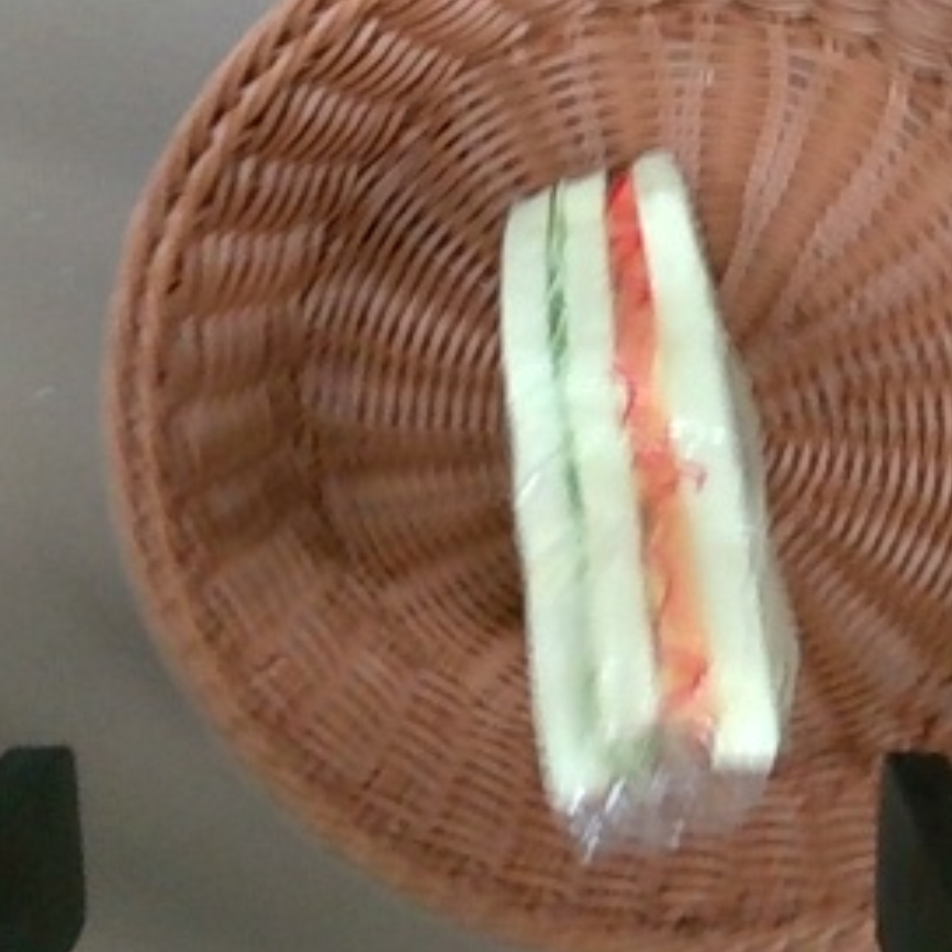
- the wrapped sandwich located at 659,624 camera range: 27.7 centimeters
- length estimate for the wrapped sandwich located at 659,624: 15.3 centimeters
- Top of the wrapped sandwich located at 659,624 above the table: 12.9 centimeters
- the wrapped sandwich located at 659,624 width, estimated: 5.4 centimeters
